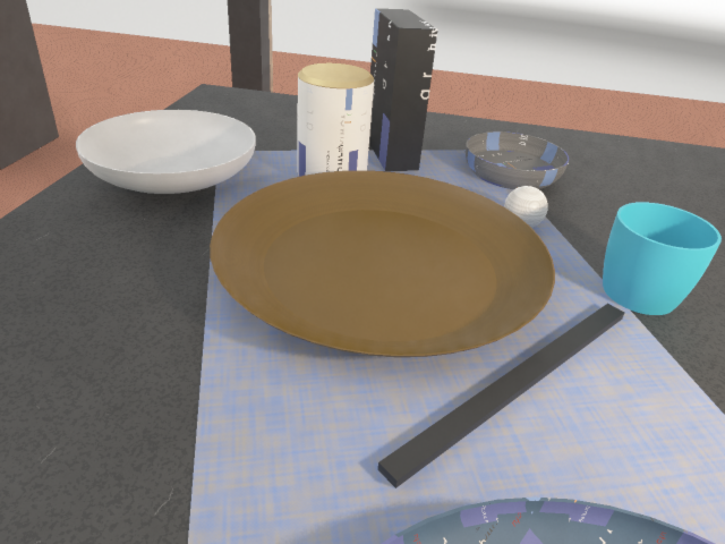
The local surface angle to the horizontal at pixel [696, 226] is 89°.
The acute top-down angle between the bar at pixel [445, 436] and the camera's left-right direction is 41°.
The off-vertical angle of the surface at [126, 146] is 56°.
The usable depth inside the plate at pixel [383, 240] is 0.9 inches.
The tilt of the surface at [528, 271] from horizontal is 29°.
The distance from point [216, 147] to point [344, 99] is 6.7 inches.
